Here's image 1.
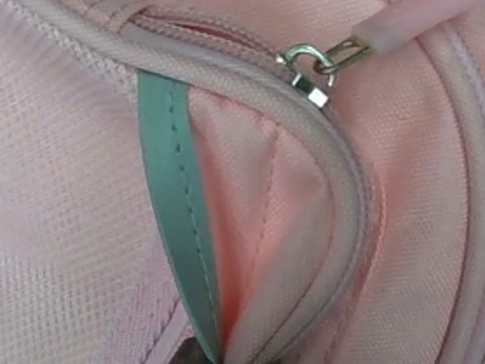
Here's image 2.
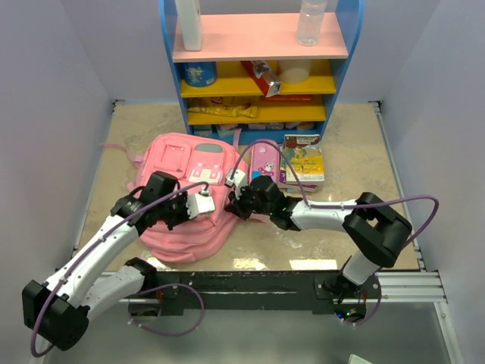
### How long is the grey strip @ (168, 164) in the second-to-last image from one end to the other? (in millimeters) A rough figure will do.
51 millimeters

